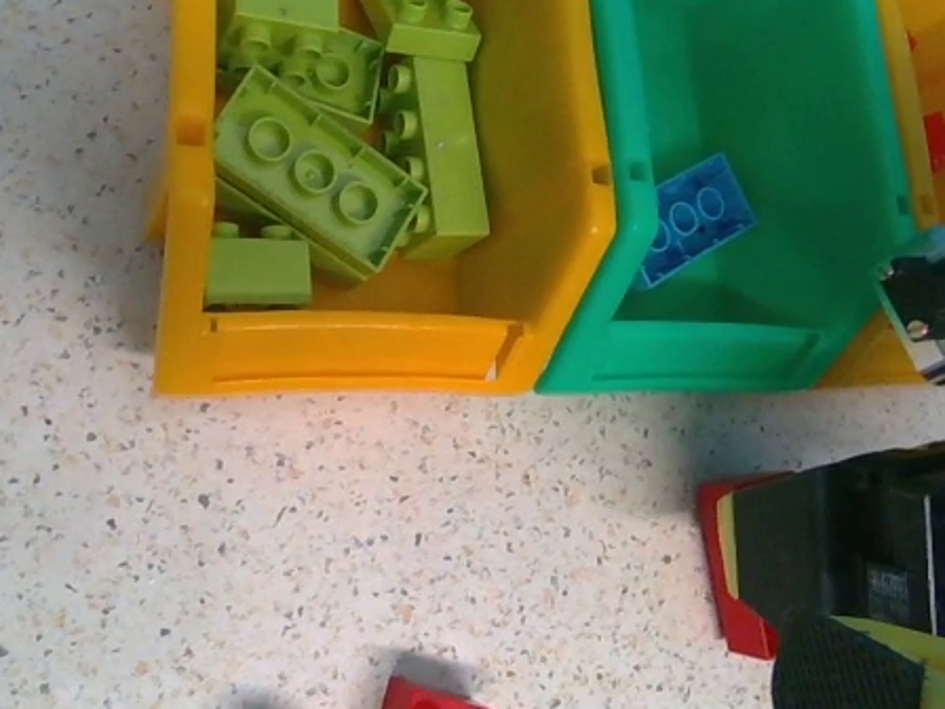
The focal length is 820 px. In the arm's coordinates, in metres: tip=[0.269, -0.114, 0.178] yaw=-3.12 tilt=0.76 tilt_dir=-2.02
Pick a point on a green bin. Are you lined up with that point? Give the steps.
Green bin: pixel (751, 41)
Spot straight below the gripper: (163, 567)
Offset right in the image ~ 0.212 m
Offset up in the image ~ 0.198 m
Image right, in the arm's axes = (cos(yaw), sin(yaw)) = (cos(-3.12), sin(-3.12)) = (-1.000, -0.022)
Image up, in the arm's axes = (-sin(yaw), cos(yaw)) = (0.022, -1.000)
Move = offset right * image right + offset up * image up = 0.212 * (-1.000, -0.022) + 0.198 * (0.022, -1.000) = (-0.208, -0.203) m
Goal = tip + move = (0.269, -0.114) + (-0.208, -0.203) = (0.061, -0.317) m
Distance to move = sqrt((-0.208)**2 + (-0.203)**2) = 0.291 m
Lined up (within 0.02 m)? 0.291 >= 0.02, so no
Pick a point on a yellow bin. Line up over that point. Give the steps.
Yellow bin: pixel (186, 167)
Spot straight below the gripper: (163, 567)
Offset right in the image ~ -0.011 m (measured parallel to the ground, though from here the point appears right of the landing spot)
Offset up in the image ~ 0.093 m
Image right, in the arm's axes = (cos(yaw), sin(yaw)) = (cos(-3.12), sin(-3.12)) = (-1.000, -0.022)
Image up, in the arm's axes = (-sin(yaw), cos(yaw)) = (0.022, -1.000)
Move = offset right * image right + offset up * image up = -0.011 * (-1.000, -0.022) + 0.093 * (0.022, -1.000) = (0.013, -0.093) m
Goal = tip + move = (0.269, -0.114) + (0.013, -0.093) = (0.282, -0.207) m
Distance to move = sqrt(0.013**2 + (-0.093)**2) = 0.094 m
Lined up before moving (within 0.02 m)? 0.094 >= 0.02, so no
